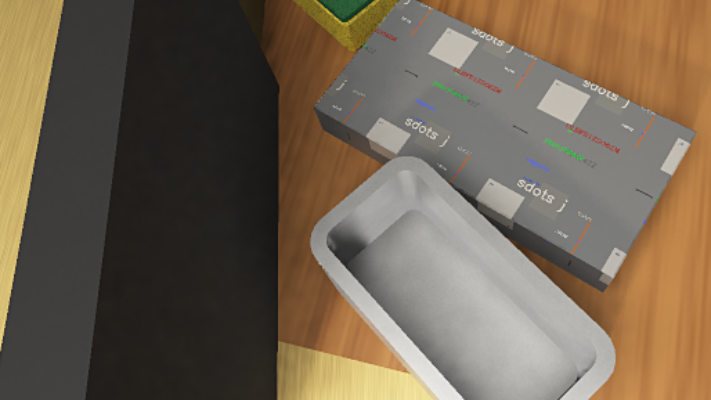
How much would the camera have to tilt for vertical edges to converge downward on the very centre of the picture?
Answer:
24°
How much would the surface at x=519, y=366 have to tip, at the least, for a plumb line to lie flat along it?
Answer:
90°
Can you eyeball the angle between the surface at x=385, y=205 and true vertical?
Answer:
0°
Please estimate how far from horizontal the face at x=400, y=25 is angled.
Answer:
0°
